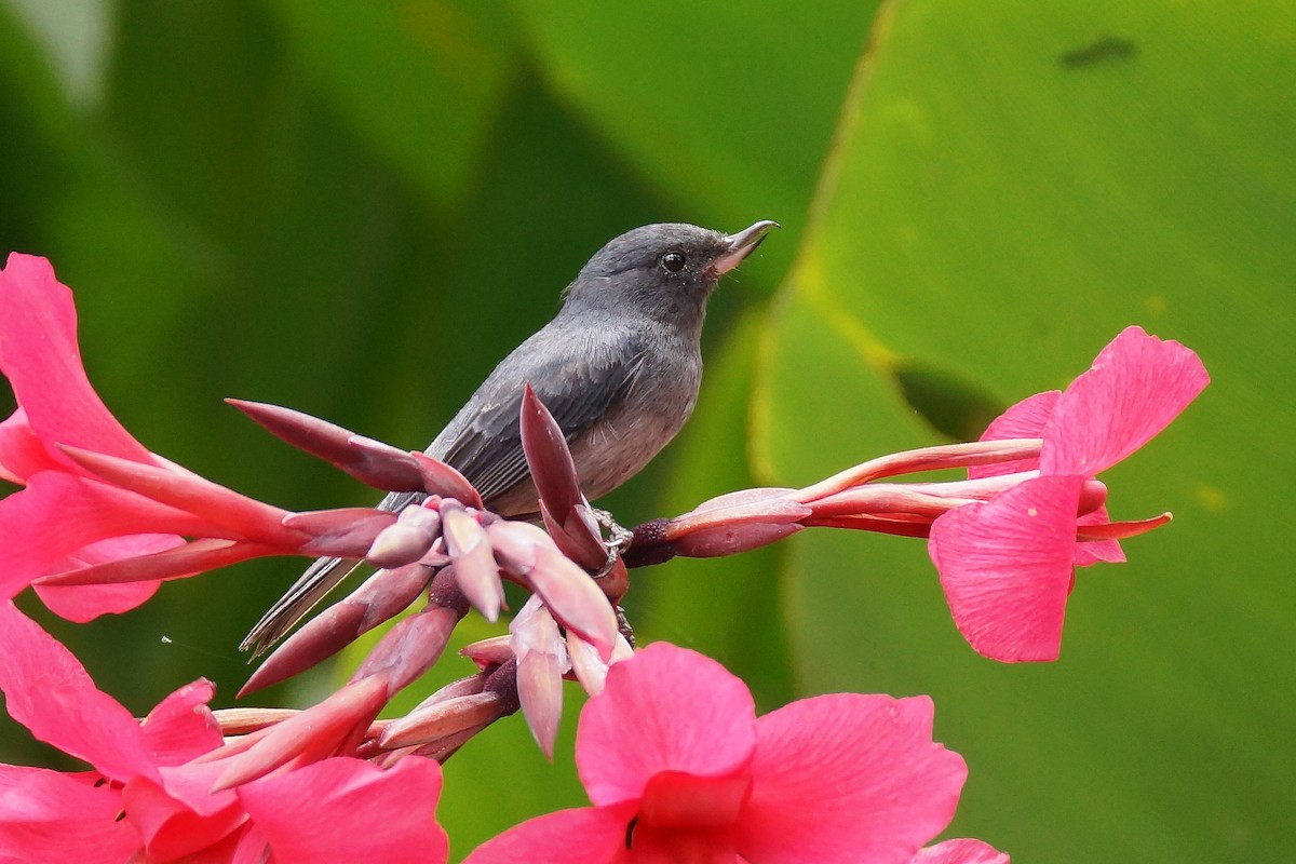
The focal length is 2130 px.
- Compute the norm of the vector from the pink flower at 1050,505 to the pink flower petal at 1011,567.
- Roughly 0.5 in.
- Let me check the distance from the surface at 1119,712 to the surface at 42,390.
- Roughly 10.4 in.
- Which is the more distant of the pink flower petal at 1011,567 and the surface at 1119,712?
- The surface at 1119,712.
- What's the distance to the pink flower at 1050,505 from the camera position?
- Roughly 13.4 in.
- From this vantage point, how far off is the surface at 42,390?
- Roughly 13.3 in.
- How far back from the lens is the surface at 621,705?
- Roughly 12.3 in.
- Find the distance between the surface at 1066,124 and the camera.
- Roughly 18.4 in.
